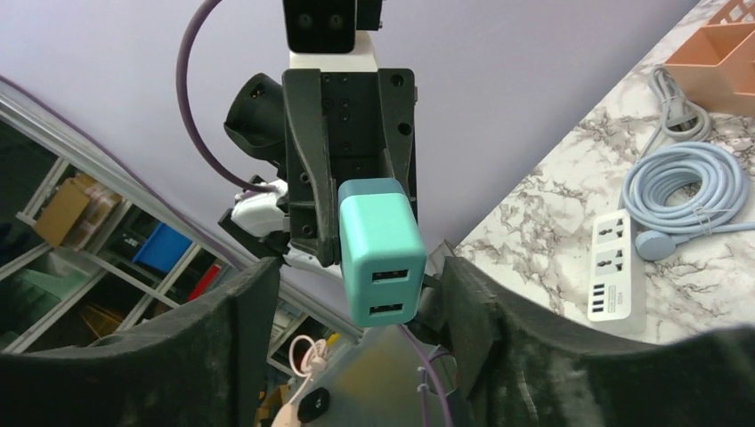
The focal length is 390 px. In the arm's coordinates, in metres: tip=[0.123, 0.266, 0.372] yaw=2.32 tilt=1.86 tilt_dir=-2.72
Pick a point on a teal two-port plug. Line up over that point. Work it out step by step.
Teal two-port plug: pixel (384, 253)
Going straight down, the gripper lands at: (362, 263)
Gap right in the image ≈ 0.017 m
Gap up in the image ≈ -0.018 m, after correcting for the viewing angle (in raw pixels, the point is above the landing spot)
Image right, in the arm's axes = (cos(yaw), sin(yaw)) = (cos(2.32), sin(2.32)) = (-0.681, 0.732)
Image up, in the arm's axes = (-sin(yaw), cos(yaw)) = (-0.732, -0.681)
Move = gap right × image right + gap up × image up = 0.017 × (-0.681, 0.732) + (-0.018) × (-0.732, -0.681) = (0.002, 0.025) m
Goal = tip + move = (0.123, 0.266) + (0.002, 0.025) = (0.125, 0.291) m
Distance to move = √(0.002² + 0.025²) = 0.025 m
Lined up before moving (within 0.02 m)? 0.025 ≥ 0.02, so no
